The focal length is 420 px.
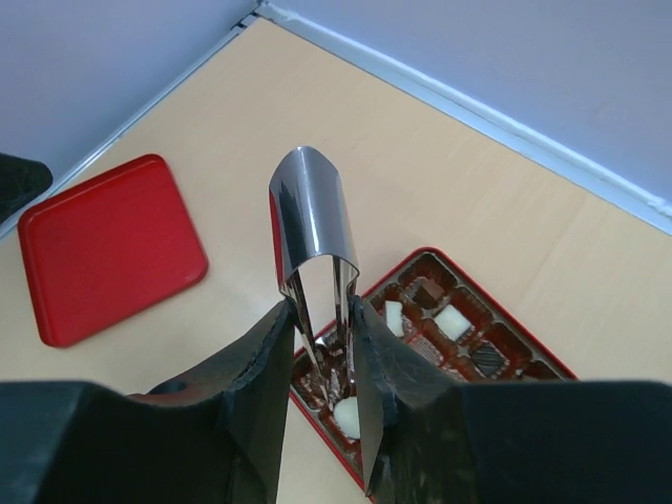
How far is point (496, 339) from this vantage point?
36.2cm

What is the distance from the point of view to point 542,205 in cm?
44.9

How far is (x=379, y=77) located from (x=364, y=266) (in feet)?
0.877

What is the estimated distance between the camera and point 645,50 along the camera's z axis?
0.354m

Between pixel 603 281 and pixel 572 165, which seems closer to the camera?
pixel 603 281

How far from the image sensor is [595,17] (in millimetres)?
359

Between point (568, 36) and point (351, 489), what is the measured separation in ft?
1.497

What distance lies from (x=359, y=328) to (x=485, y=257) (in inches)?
13.72

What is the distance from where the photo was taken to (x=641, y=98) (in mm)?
386

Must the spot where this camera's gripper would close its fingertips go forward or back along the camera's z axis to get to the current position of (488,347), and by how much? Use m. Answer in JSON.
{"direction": "forward", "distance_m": 0.219}

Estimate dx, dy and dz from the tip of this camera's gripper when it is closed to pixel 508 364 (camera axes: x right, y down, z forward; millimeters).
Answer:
(153, 76, 209)

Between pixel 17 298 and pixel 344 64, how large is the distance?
480 millimetres

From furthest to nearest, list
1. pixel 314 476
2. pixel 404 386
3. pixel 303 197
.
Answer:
1. pixel 314 476
2. pixel 303 197
3. pixel 404 386

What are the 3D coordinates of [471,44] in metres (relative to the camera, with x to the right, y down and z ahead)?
(0.150, -0.235, 0.460)

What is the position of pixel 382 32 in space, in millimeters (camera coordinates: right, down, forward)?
(57, -286, 530)

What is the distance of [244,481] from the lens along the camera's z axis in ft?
0.230

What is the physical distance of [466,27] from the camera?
1.469 ft

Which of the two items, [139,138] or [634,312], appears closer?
[634,312]

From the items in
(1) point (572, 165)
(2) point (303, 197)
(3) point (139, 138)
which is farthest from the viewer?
(3) point (139, 138)

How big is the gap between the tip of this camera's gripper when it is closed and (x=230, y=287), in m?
0.307

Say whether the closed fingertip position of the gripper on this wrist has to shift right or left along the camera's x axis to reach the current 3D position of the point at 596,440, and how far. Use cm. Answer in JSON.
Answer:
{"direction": "right", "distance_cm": 2.5}

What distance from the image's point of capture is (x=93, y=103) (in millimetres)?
533

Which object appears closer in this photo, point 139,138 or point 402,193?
point 402,193

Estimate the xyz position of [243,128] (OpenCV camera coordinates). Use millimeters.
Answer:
(-119, -158, 519)

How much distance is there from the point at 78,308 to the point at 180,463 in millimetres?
465

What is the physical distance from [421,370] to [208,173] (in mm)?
462

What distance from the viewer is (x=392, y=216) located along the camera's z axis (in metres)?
0.455
